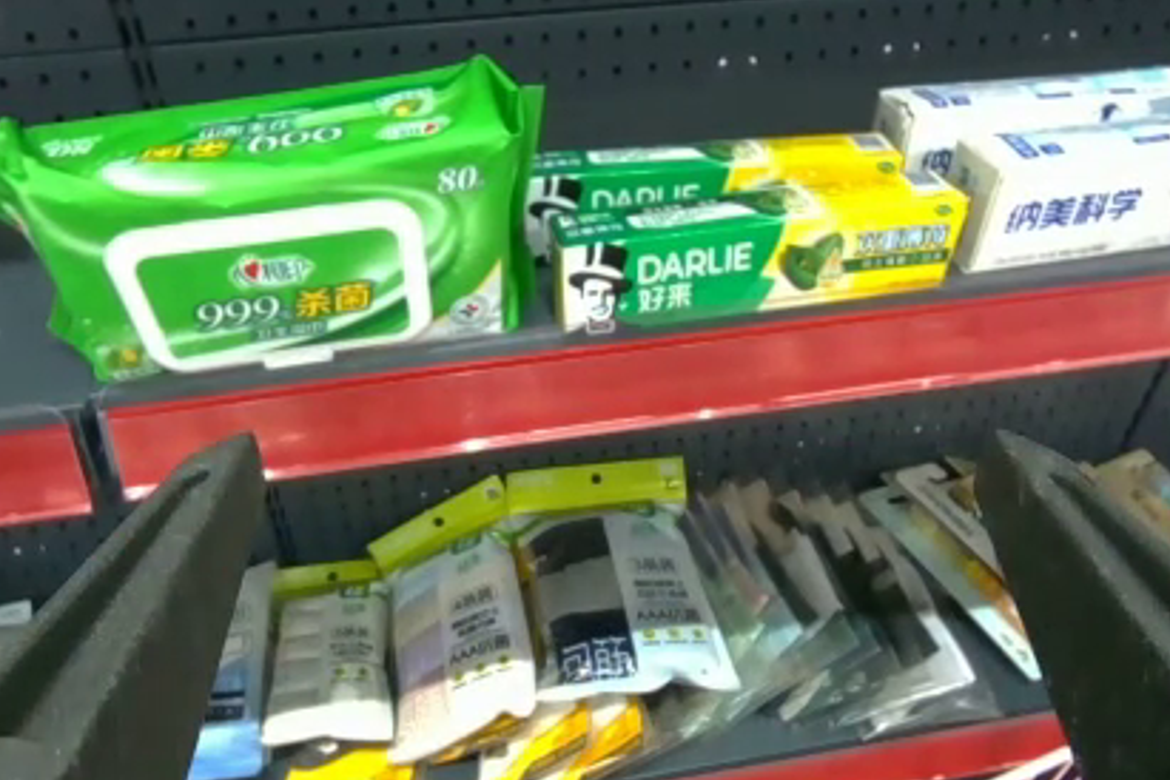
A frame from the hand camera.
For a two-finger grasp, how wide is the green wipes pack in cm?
10.4

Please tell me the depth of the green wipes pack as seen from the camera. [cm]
35.0

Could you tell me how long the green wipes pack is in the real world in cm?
18.6

